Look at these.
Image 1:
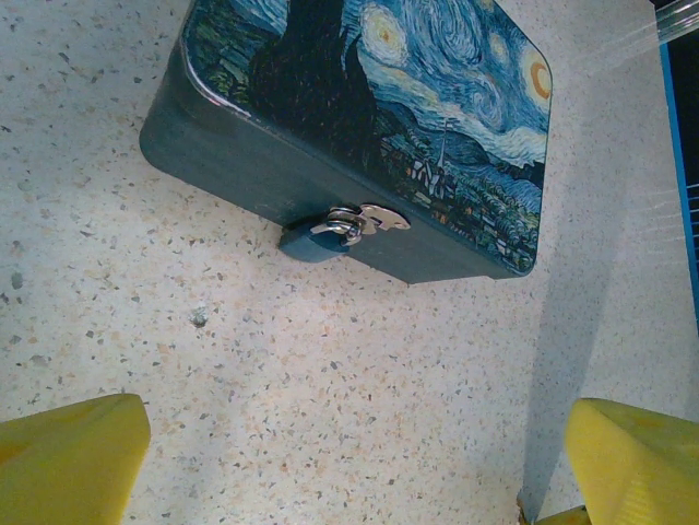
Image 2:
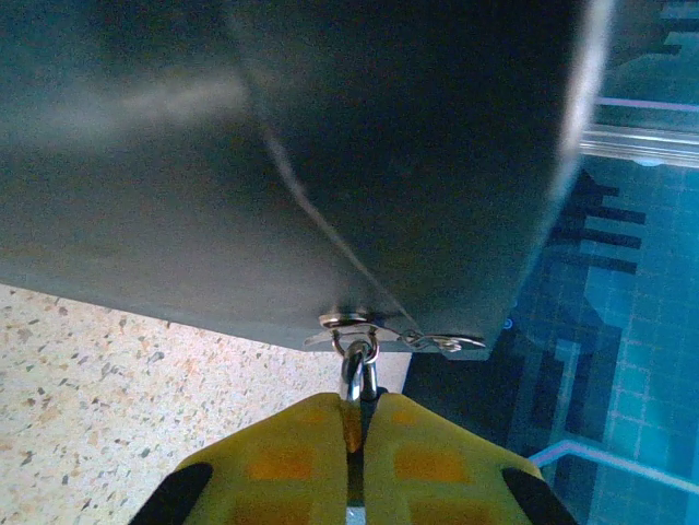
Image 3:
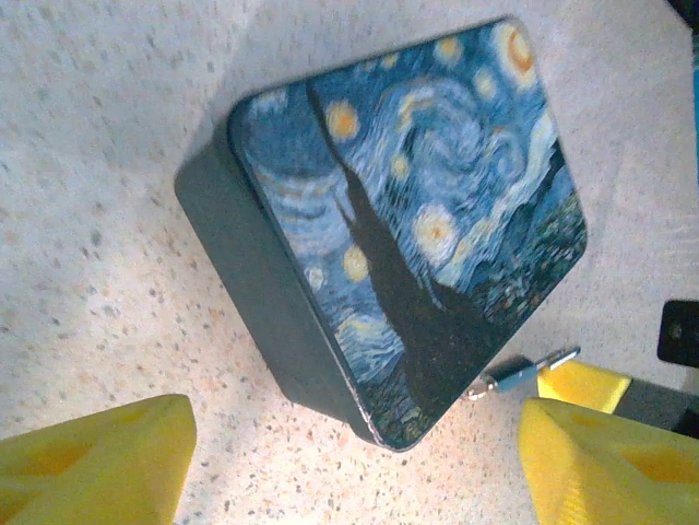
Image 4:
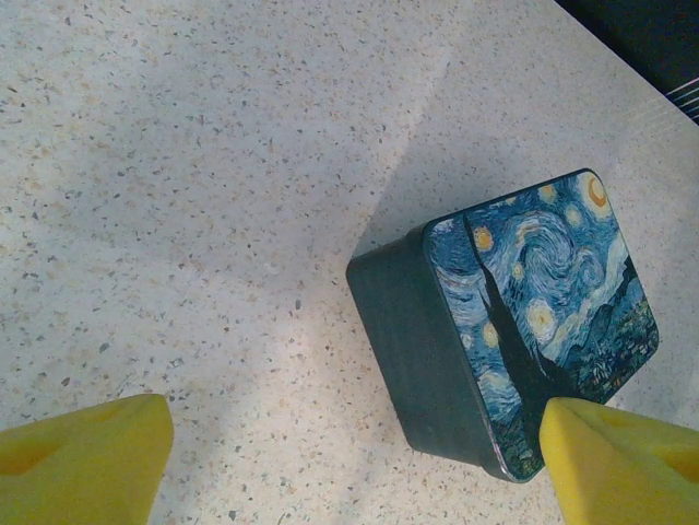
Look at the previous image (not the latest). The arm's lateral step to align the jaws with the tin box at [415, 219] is 0.8 inches to the right.
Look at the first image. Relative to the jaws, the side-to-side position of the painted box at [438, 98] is 1.3 inches to the right.
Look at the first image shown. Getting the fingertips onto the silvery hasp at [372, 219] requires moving 0.2 inches to the right, 0.4 inches up and 3.6 inches forward.
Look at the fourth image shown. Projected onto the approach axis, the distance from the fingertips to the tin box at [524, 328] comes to 4.3 inches.
